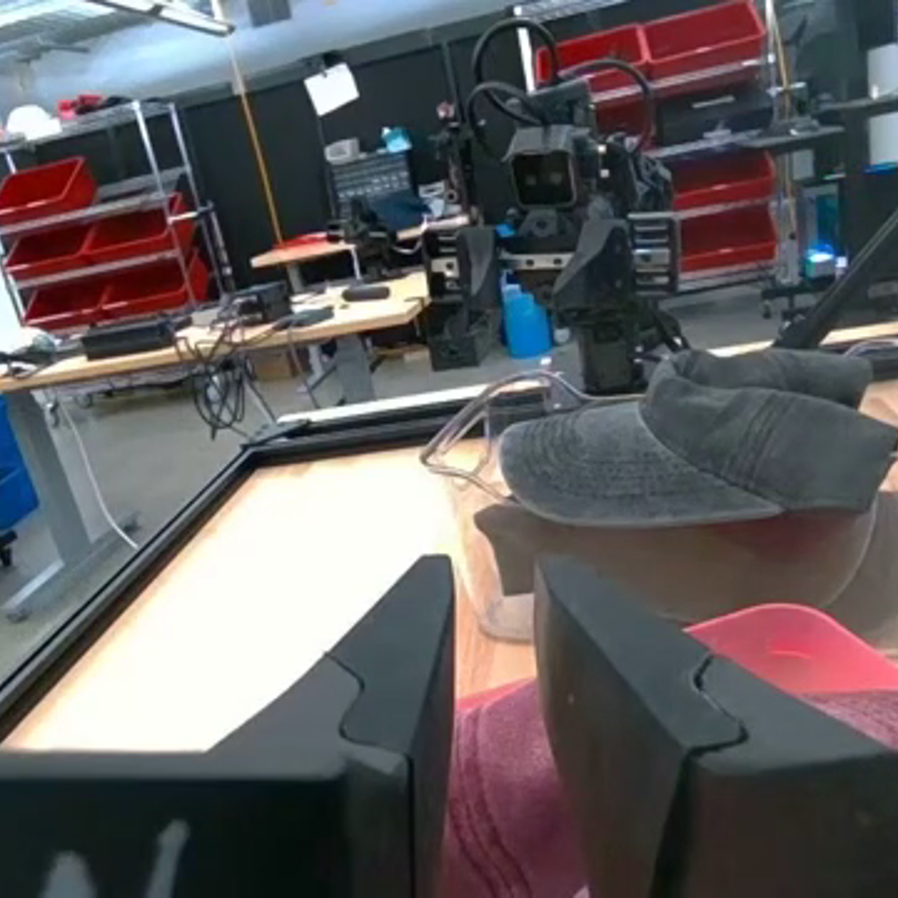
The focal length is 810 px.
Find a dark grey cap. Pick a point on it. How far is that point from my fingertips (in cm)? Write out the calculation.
Where the fingertips would meet: pixel (498, 598), depth ≈ 11.0 cm
Dark grey cap: pixel (702, 452), depth ≈ 36.9 cm
Forward = object depth - fingertip depth = 36.9 - 11.0 = 25.9 cm
Right of the fingertips ≈ 11.7 cm
Down from the fingertips ≈ -2.1 cm
Distance = √(forward² + right² + down²) = √(25.9² + 11.7² + (-2.1)²) = 28.5 cm
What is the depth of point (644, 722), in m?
0.07
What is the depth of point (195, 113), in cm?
453.2
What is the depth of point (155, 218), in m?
4.62
